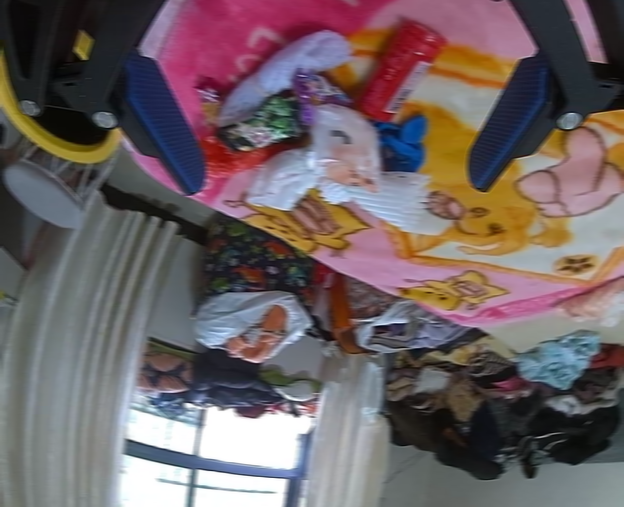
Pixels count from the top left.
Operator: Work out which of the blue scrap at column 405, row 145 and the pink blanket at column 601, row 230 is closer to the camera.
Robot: the blue scrap
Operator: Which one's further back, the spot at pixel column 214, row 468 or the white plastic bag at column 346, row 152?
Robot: the spot at pixel column 214, row 468
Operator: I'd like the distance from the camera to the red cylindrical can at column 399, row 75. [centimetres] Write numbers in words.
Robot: twenty-one centimetres
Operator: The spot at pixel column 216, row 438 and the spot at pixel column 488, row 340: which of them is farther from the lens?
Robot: the spot at pixel column 216, row 438
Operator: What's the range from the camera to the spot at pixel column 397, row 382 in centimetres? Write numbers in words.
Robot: one hundred seventy-four centimetres
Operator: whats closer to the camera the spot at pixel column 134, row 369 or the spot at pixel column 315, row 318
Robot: the spot at pixel column 134, row 369
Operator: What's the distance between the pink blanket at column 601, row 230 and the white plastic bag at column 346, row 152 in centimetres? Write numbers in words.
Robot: forty-one centimetres
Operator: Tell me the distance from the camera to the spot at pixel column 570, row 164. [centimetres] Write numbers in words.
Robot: twenty-five centimetres
